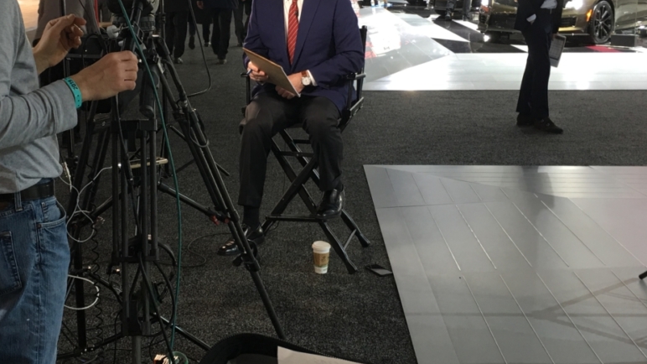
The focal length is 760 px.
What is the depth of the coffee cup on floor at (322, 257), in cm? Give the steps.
Edges: (321, 240), (321, 274)
True span ≈ 14.5 cm
Span in the image = 274 - 240 = 34 px
Depth = focal length · true span / span in the image = 760 · 14.5 / 34 = 324.1 cm
